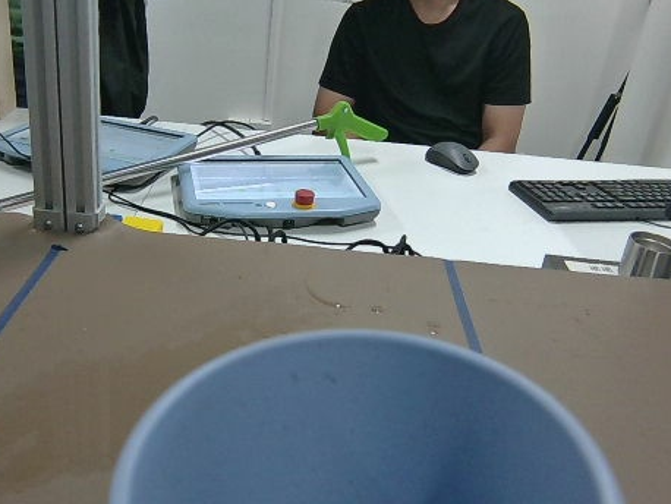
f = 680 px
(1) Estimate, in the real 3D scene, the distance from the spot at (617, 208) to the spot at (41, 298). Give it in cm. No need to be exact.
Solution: Approx. 93cm
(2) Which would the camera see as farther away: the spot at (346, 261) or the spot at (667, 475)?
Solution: The spot at (346, 261)
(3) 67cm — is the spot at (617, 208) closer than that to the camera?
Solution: No
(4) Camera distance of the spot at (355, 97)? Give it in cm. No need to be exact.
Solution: Approx. 165cm
